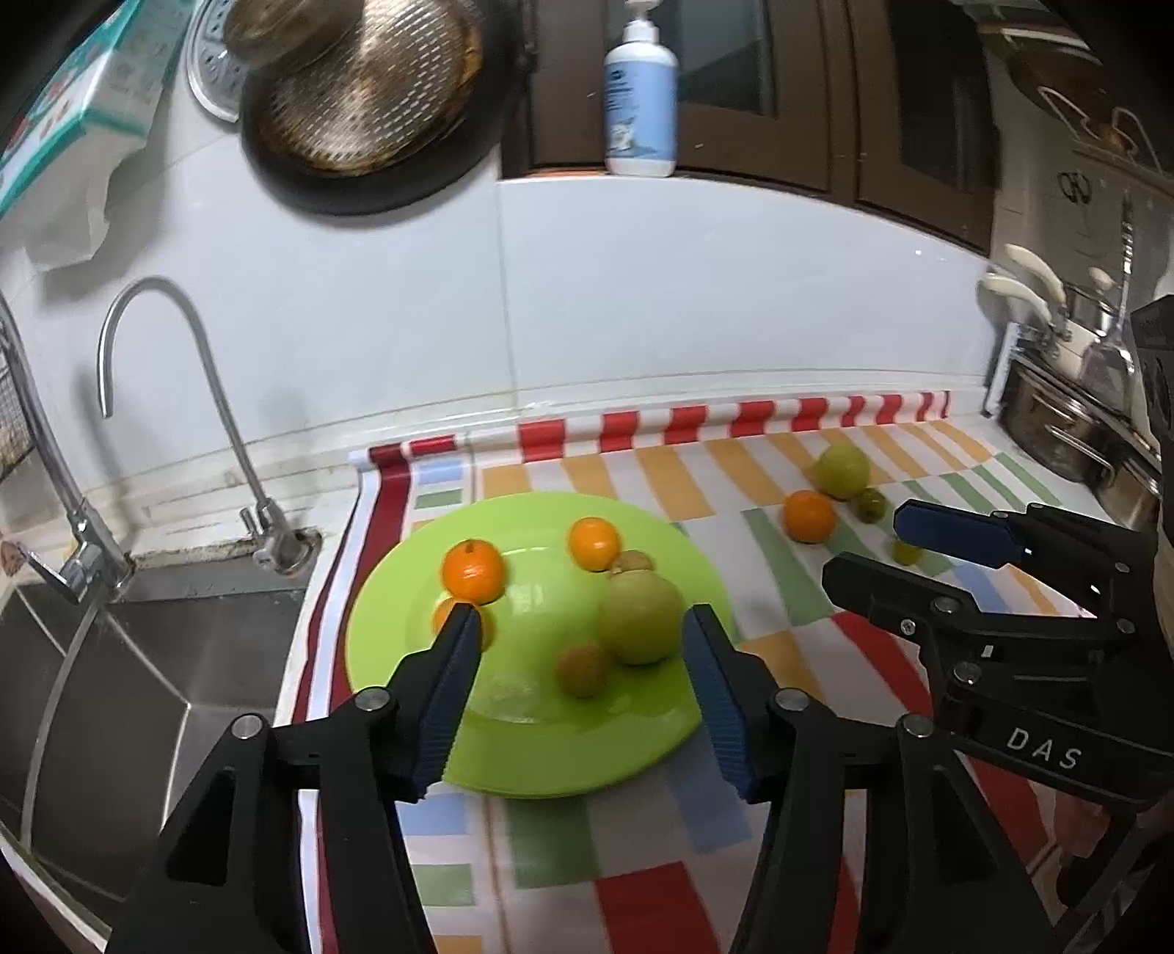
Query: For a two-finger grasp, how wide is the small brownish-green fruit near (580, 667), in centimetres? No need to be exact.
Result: Around 3 cm across.
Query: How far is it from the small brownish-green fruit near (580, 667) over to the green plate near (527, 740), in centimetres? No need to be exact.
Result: Best guess: 4 cm.
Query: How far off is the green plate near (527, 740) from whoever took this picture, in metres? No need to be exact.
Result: It's about 0.19 m away.
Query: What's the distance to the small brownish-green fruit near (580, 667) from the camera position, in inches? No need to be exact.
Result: 8 in, roughly.
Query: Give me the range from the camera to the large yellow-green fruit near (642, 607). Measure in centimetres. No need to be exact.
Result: Close to 22 cm.
